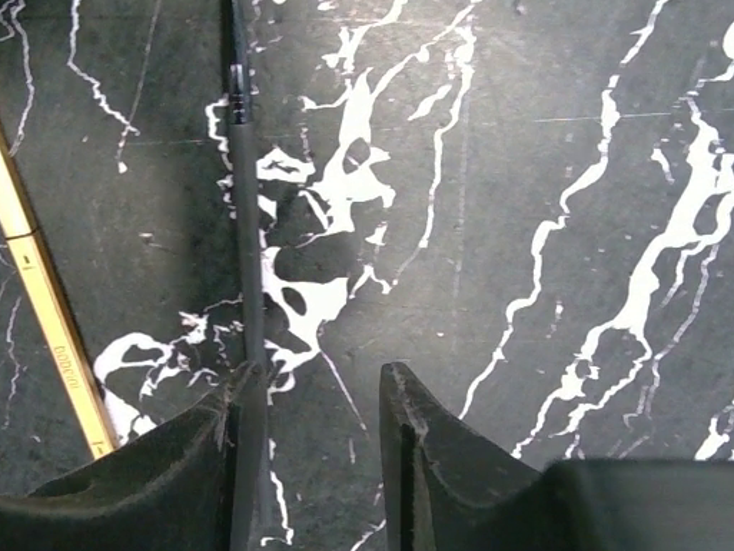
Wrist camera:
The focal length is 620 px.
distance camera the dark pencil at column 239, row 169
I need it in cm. 15.7 centimetres
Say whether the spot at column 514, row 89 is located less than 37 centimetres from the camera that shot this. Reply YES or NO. YES
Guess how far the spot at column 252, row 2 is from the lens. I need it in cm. 14.4 centimetres
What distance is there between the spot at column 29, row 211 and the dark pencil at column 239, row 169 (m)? 0.052 metres
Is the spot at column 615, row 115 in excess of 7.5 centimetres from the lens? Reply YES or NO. YES
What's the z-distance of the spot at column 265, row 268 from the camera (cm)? 16.7 centimetres
